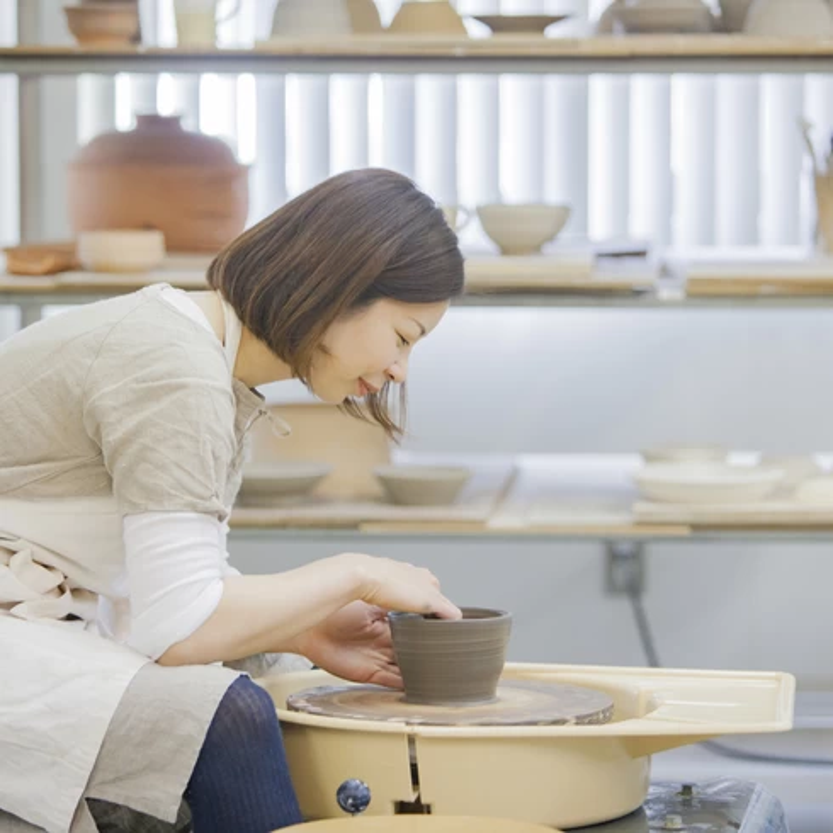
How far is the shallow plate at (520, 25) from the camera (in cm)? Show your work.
Edge pixels: (471, 17), (568, 17)
Actual span ≈ 17.0 cm
Span in the image = 568 − 471 = 97 px
Focal length ≈ 2880 px
Depth = focal length × actual span / span in the image = 2880 × 17.0 / 97 = 504.7 cm
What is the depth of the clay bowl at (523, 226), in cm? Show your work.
Edge pixels: (476, 212), (570, 212)
Actual span ≈ 16.3 cm
Span in the image = 570 − 476 = 94 px
Depth = focal length × actual span / span in the image = 2880 × 16.3 / 94 = 499.4 cm
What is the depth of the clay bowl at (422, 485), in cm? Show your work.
Edge pixels: (376, 477), (469, 477)
Actual span ≈ 15.9 cm
Span in the image = 469 − 376 = 93 px
Depth = focal length × actual span / span in the image = 2880 × 15.9 / 93 = 492.4 cm
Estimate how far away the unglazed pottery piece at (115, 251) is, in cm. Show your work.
Edge pixels: (76, 252), (165, 250)
Actual span ≈ 15.3 cm
Span in the image = √((165 − 76)² + (252 − 250)²) = 89 px
Depth = focal length × actual span / span in the image = 2880 × 15.3 / 89 = 495.1 cm
